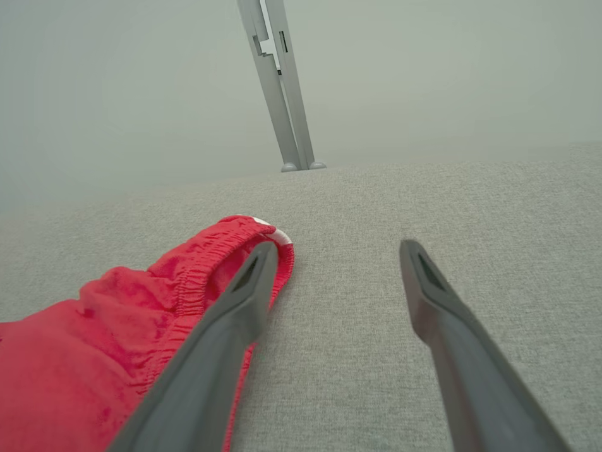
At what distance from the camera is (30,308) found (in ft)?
0.968

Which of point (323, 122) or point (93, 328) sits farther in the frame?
point (323, 122)

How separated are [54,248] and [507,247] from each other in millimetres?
462

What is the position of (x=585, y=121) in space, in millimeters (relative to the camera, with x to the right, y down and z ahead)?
(547, -201, 546)

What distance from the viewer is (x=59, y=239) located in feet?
1.274

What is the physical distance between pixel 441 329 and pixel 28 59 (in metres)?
0.941

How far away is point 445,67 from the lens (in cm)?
54.2

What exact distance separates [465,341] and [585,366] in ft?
0.500

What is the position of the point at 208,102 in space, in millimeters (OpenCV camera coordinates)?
(-192, -261, 673)

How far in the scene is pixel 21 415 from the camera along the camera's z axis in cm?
14.9

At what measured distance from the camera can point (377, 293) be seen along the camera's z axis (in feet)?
0.722

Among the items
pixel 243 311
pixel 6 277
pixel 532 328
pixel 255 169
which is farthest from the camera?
pixel 255 169

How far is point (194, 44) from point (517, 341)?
26.96 inches

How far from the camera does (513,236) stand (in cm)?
23.5

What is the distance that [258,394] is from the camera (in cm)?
18.6

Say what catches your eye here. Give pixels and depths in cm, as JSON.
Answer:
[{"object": "waistband", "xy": [199, 277], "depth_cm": 19.6}, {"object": "grey metal post", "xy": [278, 80], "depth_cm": 62.1}]

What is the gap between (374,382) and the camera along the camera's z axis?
17.4 centimetres
